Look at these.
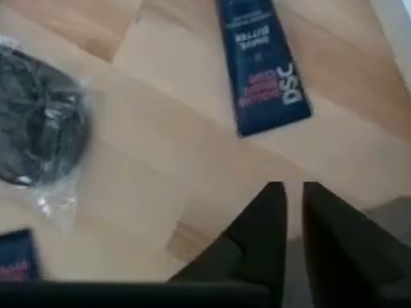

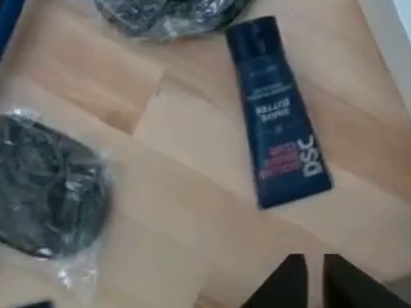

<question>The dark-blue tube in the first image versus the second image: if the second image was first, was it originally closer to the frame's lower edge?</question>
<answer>yes</answer>
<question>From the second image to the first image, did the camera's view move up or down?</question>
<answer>down</answer>
